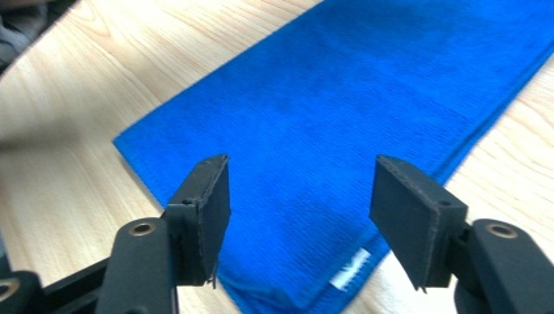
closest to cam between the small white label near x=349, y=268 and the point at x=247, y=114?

The small white label near x=349, y=268.

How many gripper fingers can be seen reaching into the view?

Two

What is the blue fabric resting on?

The blue fabric is lying on a light wood-grain surface.

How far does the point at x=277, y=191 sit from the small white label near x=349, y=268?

Approximately 50 mm.

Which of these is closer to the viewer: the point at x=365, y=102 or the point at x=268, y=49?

The point at x=365, y=102.

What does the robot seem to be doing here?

It seems to be handling or folding a blue cloth.

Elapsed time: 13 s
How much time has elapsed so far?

13 s

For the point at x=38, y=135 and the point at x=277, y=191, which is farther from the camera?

The point at x=38, y=135.

